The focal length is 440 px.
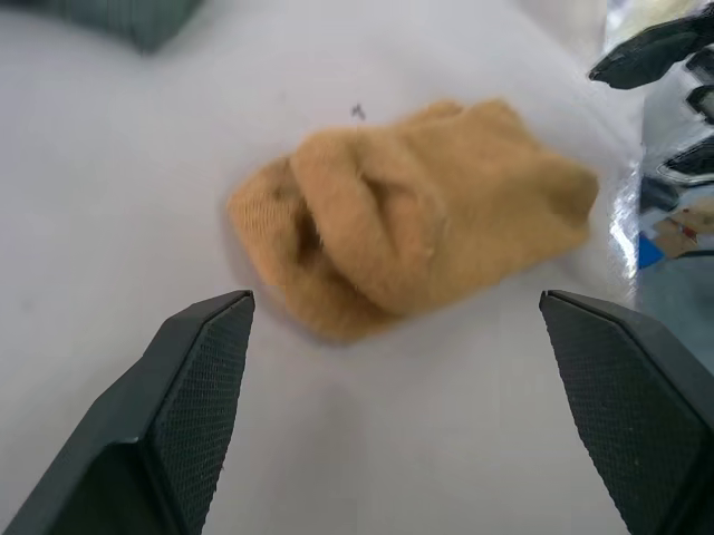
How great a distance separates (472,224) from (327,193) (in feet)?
0.226

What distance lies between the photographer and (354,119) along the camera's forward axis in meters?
0.207

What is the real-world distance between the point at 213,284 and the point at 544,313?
9.0cm

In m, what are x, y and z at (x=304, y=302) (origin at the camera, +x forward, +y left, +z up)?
(0.133, 0.016, -0.010)

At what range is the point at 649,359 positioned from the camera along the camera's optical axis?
2.63 inches

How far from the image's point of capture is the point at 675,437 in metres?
0.060

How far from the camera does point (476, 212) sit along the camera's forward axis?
176 millimetres

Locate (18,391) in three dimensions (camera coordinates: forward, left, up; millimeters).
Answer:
(95, 74, -27)

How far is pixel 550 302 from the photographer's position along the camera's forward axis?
3.97 inches

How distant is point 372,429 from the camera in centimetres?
13.0

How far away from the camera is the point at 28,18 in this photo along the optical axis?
14.4 cm

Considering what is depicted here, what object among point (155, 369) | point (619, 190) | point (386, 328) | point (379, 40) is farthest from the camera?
point (619, 190)

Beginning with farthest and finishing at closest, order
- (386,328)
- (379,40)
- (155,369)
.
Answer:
(379,40) → (386,328) → (155,369)

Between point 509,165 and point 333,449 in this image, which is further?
point 509,165

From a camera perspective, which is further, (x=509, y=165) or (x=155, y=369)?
(x=509, y=165)

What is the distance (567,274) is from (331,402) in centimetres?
15.7

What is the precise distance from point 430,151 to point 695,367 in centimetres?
13.4

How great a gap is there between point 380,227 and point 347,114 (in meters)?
0.097

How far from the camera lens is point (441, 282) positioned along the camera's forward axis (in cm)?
14.7

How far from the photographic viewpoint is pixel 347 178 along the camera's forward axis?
13.2 cm

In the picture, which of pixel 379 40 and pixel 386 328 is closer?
pixel 386 328

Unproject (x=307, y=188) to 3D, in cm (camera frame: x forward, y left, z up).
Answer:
(13.3, 1.5, 2.4)

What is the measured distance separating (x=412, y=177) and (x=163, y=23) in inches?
4.55
